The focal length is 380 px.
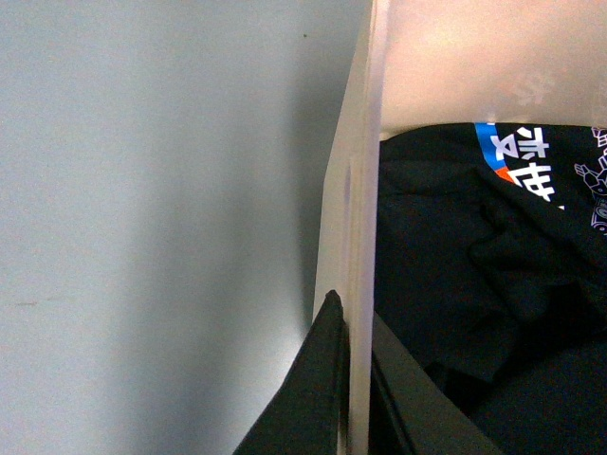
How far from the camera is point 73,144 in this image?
1.002ft

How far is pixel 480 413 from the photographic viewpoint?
0.706ft

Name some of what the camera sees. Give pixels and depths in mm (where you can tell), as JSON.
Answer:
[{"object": "floor", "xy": [143, 237], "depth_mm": 298}, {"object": "black shirt", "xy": [455, 283], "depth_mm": 251}, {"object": "hamper", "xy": [356, 237]}]

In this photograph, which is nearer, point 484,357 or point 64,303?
point 484,357

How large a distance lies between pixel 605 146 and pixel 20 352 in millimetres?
436

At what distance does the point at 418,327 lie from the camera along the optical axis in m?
0.24

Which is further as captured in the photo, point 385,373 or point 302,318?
point 302,318

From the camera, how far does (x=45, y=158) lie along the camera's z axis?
30.4 centimetres

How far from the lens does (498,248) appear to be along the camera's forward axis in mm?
251

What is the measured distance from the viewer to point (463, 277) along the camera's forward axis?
0.827 ft

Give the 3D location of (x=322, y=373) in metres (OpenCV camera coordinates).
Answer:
(0.004, 0.026, 0.069)

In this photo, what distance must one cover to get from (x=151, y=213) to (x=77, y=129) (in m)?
0.10

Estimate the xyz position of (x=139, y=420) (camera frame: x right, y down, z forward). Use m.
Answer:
(-0.123, 0.141, 0.283)

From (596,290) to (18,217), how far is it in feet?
1.33

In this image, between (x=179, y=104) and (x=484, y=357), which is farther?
(x=179, y=104)

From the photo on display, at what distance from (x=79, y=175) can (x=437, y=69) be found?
0.28 meters

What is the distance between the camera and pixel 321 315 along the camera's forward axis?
0.09 m

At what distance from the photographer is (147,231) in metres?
0.30
